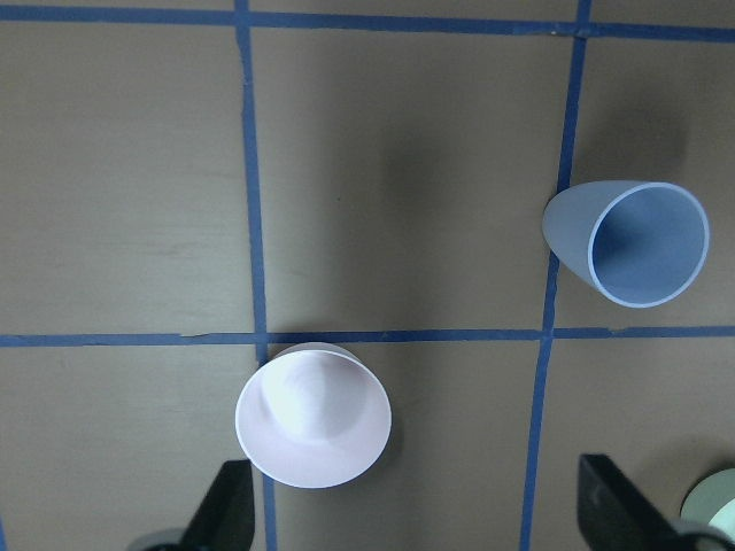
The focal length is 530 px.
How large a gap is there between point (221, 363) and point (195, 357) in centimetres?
2.1

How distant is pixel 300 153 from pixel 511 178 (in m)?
0.165

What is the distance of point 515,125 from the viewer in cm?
40.6

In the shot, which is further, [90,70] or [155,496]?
[155,496]

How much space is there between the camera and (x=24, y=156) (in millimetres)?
388

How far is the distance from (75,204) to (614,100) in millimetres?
416

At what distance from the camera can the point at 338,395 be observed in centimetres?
45.2

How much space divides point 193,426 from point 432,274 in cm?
24.1

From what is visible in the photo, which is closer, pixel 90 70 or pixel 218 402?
pixel 90 70

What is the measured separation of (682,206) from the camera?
1.091 feet

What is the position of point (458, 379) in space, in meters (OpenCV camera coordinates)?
(0.076, 0.088, 0.460)

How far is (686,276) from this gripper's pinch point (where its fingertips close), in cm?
26.2

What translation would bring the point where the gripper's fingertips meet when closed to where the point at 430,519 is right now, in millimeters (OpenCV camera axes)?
(43, 168, 336)

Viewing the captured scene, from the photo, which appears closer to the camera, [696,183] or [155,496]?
[696,183]

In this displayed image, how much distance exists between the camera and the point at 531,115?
15.94 inches

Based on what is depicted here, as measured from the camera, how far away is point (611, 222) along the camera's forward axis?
0.415m

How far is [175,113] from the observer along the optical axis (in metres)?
0.387

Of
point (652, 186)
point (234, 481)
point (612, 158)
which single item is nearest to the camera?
point (234, 481)

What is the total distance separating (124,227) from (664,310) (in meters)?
0.447

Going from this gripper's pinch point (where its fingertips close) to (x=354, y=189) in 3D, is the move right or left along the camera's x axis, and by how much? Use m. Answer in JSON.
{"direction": "left", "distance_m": 0.025}

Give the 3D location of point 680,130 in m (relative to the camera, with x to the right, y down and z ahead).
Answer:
(0.243, -0.116, 0.416)

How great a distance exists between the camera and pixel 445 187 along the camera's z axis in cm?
41.5

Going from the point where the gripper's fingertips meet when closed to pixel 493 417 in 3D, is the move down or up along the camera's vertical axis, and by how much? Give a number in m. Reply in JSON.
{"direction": "down", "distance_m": 0.066}

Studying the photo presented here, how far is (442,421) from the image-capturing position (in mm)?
470

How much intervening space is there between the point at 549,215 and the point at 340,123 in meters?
0.175

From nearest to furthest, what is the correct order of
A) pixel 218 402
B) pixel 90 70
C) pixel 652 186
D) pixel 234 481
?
pixel 234 481
pixel 652 186
pixel 90 70
pixel 218 402

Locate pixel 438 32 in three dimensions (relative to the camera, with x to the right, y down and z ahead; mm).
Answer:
(49, -177, 384)
